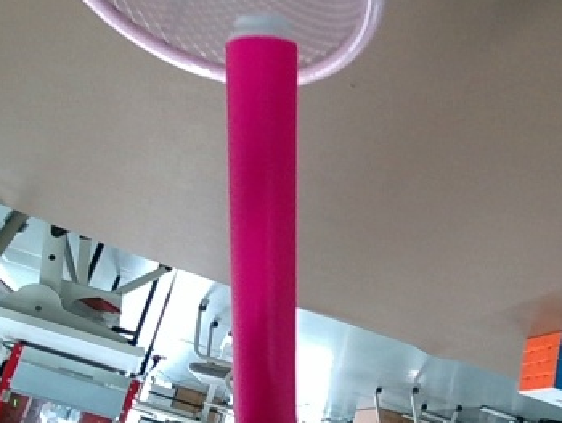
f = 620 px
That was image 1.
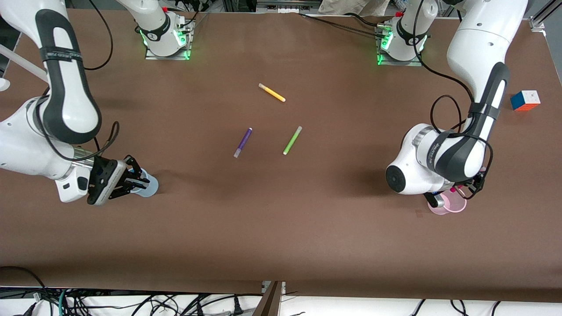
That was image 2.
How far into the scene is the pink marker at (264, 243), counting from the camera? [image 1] around 13.2cm
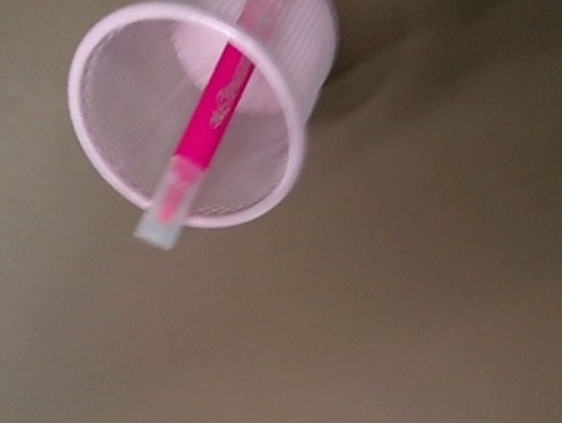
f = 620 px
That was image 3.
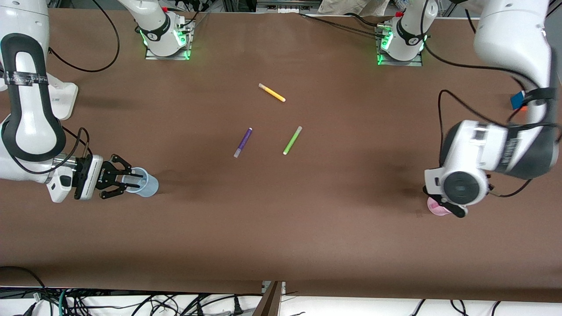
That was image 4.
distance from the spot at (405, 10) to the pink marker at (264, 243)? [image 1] around 18.4cm
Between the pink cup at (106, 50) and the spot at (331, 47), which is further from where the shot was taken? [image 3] the spot at (331, 47)
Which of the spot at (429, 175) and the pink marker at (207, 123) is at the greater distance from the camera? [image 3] the spot at (429, 175)
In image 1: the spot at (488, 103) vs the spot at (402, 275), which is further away the spot at (402, 275)
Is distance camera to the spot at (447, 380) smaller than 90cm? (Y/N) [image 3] Y
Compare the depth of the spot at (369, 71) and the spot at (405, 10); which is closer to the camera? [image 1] the spot at (405, 10)
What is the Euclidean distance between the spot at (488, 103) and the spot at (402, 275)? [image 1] around 26.9cm
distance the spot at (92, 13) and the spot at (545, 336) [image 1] around 50.3cm
